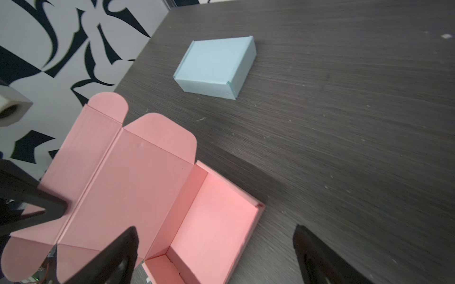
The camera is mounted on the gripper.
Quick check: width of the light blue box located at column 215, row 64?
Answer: About 4.4 inches, judging by the image.
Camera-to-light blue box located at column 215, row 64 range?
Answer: 12.2 inches, roughly.
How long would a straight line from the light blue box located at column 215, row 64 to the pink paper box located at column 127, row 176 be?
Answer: About 9.5 inches apart.
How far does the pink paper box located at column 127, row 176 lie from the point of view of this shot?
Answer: About 7.6 inches.
